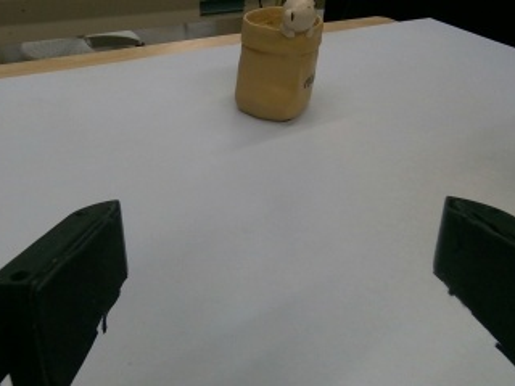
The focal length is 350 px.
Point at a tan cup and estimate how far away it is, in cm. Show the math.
Pixel: (277, 63)
Opposite edges: (239, 57), (314, 70)
Size in the image = sqrt((314 - 239)^2 + (70 - 57)^2) = 76 px
Actual size: about 6.5 cm
Depth = focal length * actual size / size in the image = 350 * 6.5 / 76 = 29.9 cm
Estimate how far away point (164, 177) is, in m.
0.251
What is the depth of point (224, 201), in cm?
23.7
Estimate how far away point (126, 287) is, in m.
0.184
